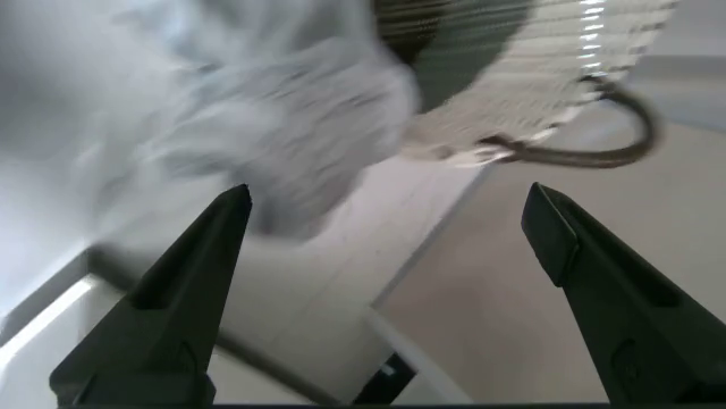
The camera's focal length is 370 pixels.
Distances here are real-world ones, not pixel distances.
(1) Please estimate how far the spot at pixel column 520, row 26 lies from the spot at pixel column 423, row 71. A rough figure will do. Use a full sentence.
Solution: As the crow flies, the spot at pixel column 520, row 26 to the spot at pixel column 423, row 71 is 0.13 m.
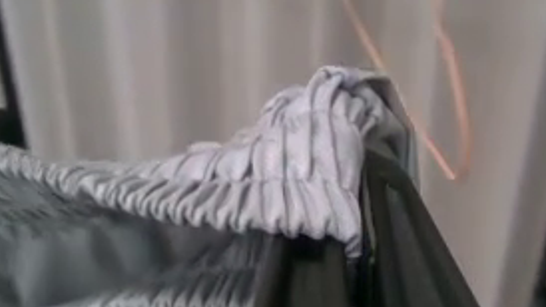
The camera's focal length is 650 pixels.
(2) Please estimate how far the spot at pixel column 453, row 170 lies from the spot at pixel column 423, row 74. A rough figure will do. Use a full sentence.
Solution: As the crow flies, the spot at pixel column 453, row 170 to the spot at pixel column 423, row 74 is 0.20 m.
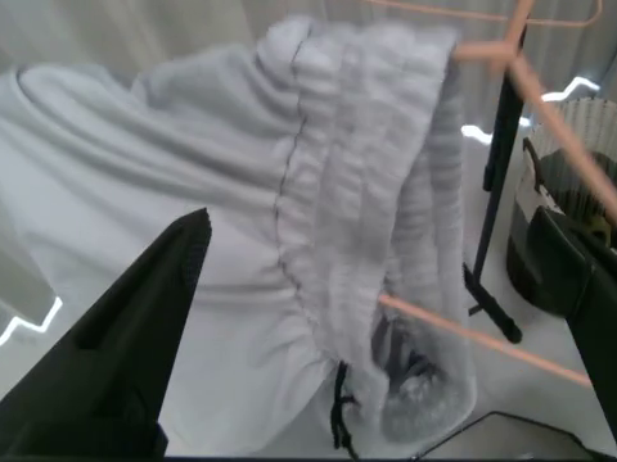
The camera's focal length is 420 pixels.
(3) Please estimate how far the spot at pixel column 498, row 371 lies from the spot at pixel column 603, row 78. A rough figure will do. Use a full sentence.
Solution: As the crow flies, the spot at pixel column 498, row 371 to the spot at pixel column 603, row 78 is 1.23 m.
